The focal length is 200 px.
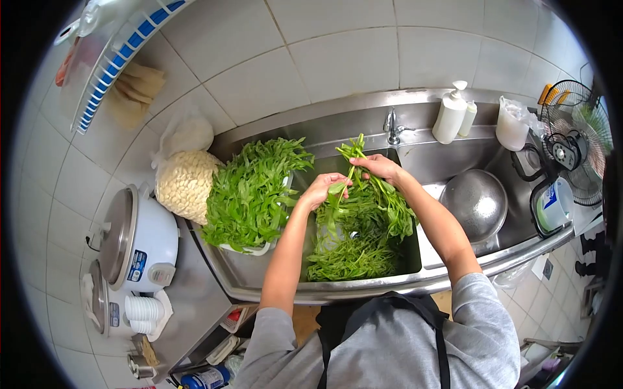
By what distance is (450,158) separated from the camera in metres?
0.757

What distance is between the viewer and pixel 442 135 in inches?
22.87

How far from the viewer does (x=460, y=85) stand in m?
0.380

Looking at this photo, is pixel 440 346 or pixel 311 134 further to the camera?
pixel 311 134

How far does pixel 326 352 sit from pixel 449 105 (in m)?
0.678

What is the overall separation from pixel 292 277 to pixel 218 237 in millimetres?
332

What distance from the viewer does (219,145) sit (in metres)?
0.739

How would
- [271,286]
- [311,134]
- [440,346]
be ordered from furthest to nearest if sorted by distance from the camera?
1. [311,134]
2. [271,286]
3. [440,346]

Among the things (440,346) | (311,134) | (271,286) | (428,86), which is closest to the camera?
(440,346)

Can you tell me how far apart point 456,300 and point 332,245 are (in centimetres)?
75.0

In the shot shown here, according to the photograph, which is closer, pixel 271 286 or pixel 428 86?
pixel 271 286

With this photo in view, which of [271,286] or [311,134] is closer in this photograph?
[271,286]

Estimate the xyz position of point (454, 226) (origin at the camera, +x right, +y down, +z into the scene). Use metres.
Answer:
(0.252, 0.049, 0.293)

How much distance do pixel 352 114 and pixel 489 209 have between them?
25.86 inches

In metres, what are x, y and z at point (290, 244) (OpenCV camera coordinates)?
(-0.047, 0.088, 0.377)

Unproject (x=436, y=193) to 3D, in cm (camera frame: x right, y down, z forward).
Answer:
(61.4, -2.9, 87.7)

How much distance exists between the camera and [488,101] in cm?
45.7

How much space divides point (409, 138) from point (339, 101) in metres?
0.304

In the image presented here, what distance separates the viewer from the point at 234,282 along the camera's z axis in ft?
1.934

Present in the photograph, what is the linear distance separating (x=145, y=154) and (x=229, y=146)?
383 mm

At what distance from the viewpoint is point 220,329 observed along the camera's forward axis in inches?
29.48

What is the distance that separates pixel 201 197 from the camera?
2.025 feet

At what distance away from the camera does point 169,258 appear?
0.600 metres
